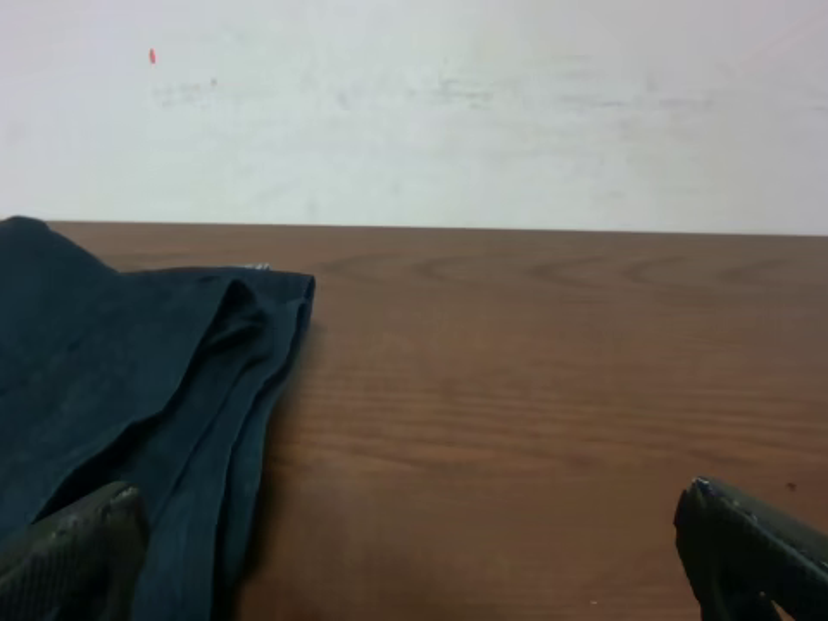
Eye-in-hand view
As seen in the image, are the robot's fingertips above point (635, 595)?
Yes.

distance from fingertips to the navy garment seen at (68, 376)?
The navy garment seen at (68, 376) is 0.228 meters away.

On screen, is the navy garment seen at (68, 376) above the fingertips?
Yes.

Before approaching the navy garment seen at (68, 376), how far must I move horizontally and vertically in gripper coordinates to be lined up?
Aligning the claw with the navy garment seen at (68, 376) in the gripper frame takes 0.160 meters to the left and 0.069 meters down.

